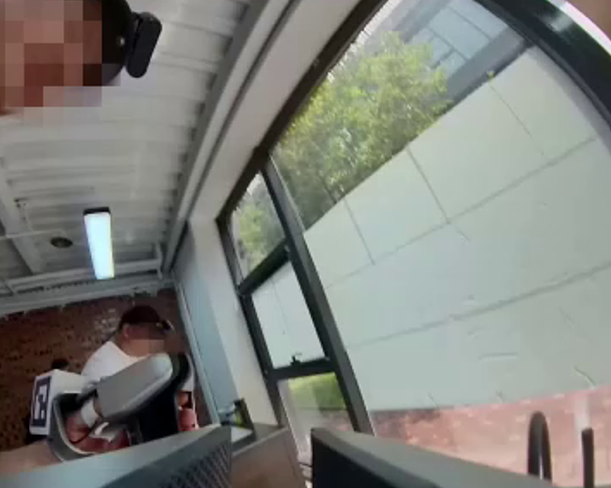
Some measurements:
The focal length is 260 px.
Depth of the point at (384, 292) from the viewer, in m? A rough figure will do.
1.28 meters
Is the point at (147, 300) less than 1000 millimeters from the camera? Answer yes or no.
No
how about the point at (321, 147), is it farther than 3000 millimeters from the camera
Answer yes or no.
No
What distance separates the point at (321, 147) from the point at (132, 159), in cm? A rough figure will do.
145 centimeters
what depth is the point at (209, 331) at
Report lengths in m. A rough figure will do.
2.25 meters
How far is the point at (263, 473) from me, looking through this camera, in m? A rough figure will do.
0.89 meters
